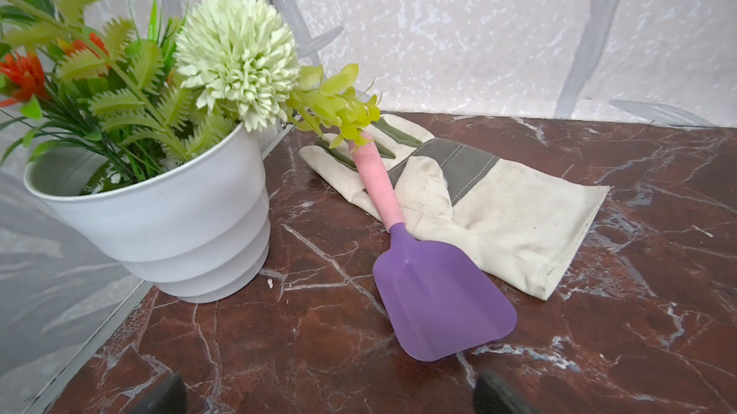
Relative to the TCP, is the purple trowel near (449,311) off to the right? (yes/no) Yes
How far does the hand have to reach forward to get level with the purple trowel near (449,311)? Estimated 79 millimeters.
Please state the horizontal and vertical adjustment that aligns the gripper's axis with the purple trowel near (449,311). Shift 76 millimeters to the right and 40 millimeters down.
